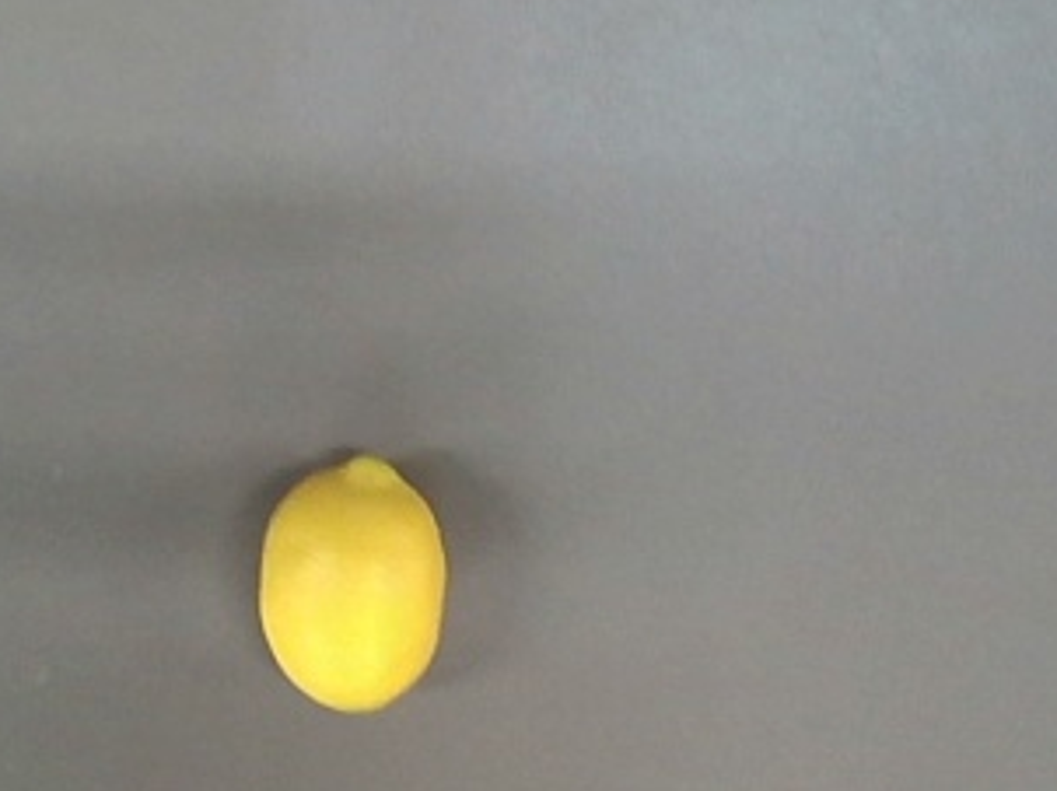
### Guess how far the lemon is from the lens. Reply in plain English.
45.9 cm or so.

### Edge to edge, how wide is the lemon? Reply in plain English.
It's about 6.4 cm across.

